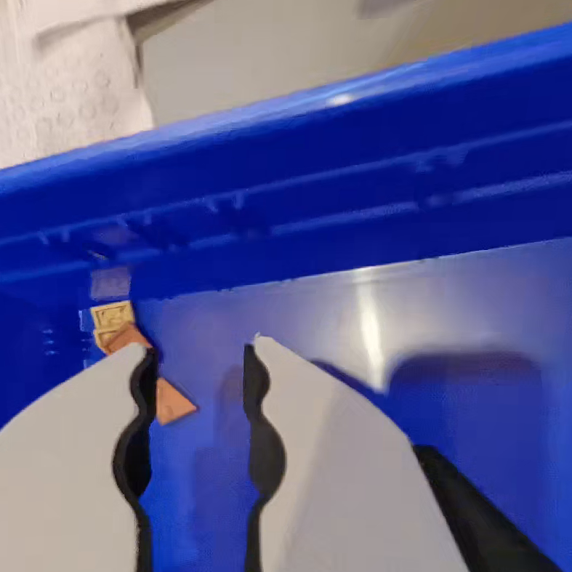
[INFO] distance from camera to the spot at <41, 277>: 18.0cm
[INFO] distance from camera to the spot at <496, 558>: 7.5cm
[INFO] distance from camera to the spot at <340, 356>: 20.5cm
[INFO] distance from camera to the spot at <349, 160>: 13.3cm
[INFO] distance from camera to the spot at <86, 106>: 22.9cm
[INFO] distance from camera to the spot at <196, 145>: 11.9cm
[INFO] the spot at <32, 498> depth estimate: 7.5cm
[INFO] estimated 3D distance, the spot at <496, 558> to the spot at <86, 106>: 21.2cm
